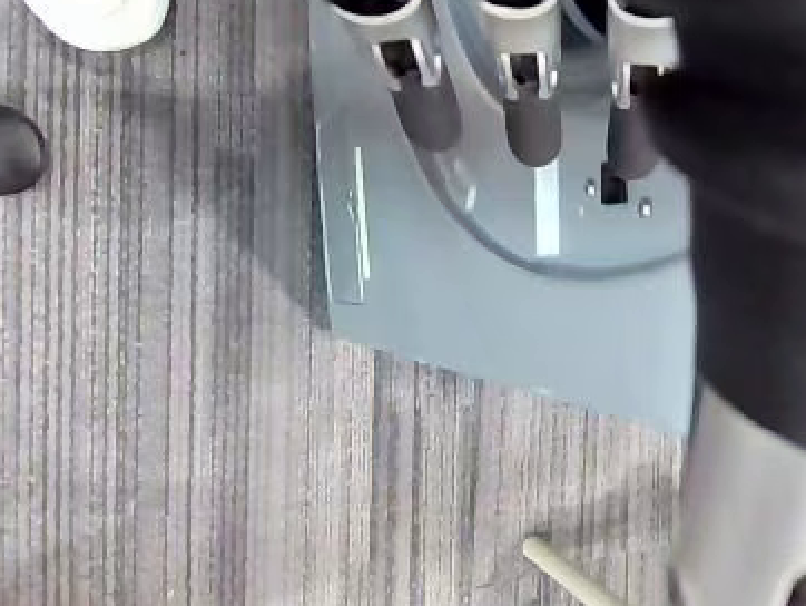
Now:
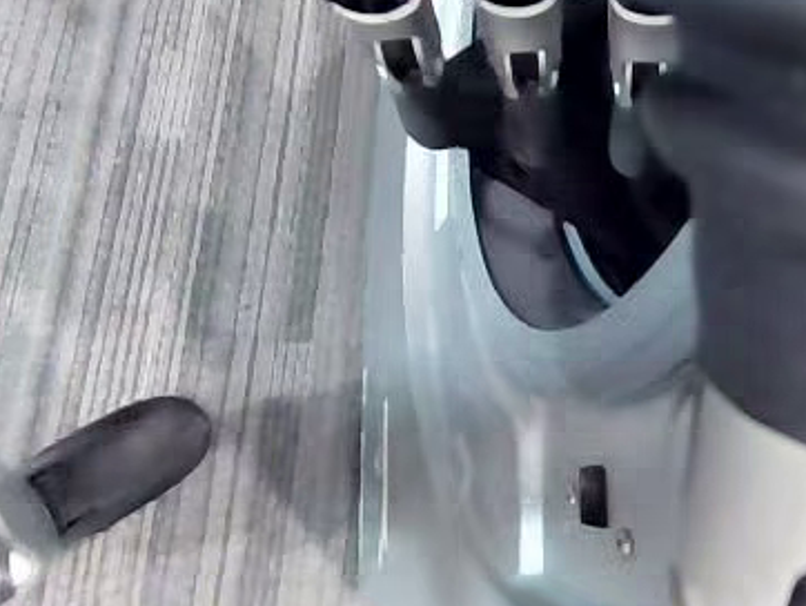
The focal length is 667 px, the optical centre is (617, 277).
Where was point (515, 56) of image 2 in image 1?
on the gripper
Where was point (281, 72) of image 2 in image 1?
out of view
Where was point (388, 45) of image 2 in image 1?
on the gripper
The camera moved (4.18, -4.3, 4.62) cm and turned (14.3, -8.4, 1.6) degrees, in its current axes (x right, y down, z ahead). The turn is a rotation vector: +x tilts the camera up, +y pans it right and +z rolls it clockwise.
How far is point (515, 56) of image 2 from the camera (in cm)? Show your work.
In image 1: it moves with the camera, so can't triangulate
Depth by eye ≈ 12.9 cm
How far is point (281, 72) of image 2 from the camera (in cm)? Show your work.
In image 1: out of view, so can't triangulate
Depth by eye ≈ 59.0 cm
